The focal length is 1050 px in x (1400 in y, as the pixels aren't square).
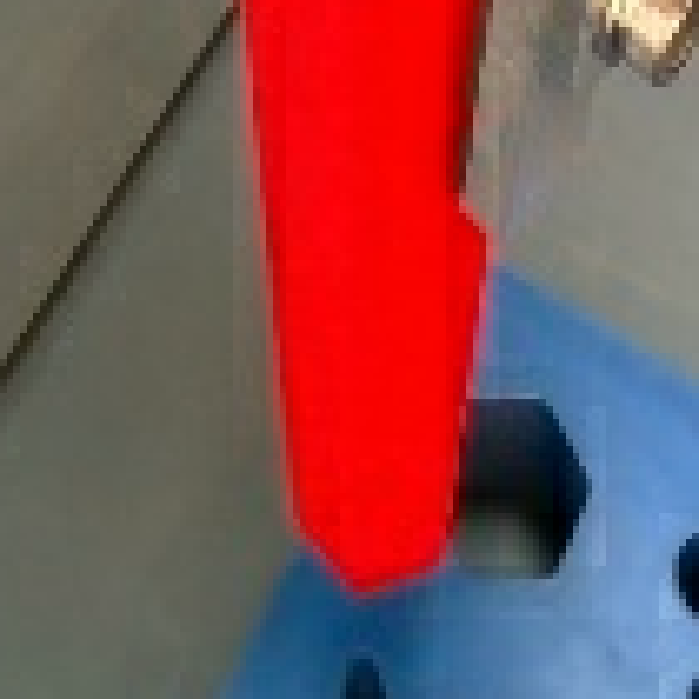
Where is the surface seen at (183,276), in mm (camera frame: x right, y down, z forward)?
(-61, -21, 383)

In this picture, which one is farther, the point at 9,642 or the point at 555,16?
the point at 9,642

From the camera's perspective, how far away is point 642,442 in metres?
0.287

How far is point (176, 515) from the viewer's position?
34.6 cm

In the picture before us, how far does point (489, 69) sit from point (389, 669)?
168mm

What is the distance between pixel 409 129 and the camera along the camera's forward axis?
136mm

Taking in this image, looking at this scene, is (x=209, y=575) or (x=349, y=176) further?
(x=209, y=575)

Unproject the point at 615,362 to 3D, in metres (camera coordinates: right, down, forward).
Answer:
(0.075, 0.002, 0.296)

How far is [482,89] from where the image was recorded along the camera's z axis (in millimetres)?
130

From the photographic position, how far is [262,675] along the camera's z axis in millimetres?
273

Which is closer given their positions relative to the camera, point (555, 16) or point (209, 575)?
point (555, 16)

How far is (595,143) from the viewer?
1.275ft

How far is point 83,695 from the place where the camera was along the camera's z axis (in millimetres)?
326

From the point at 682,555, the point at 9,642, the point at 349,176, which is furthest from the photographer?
the point at 9,642

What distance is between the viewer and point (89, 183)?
0.388 meters

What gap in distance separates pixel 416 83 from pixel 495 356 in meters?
0.176

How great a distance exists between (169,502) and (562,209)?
0.159 metres

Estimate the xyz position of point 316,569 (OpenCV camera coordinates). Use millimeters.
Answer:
(-9, 44, 283)

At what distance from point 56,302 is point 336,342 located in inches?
9.41

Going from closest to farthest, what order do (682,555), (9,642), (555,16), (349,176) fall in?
(555,16) < (349,176) < (682,555) < (9,642)

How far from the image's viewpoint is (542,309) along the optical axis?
0.305 meters

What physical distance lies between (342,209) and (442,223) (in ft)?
0.052

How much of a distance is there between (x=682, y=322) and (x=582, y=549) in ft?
0.345
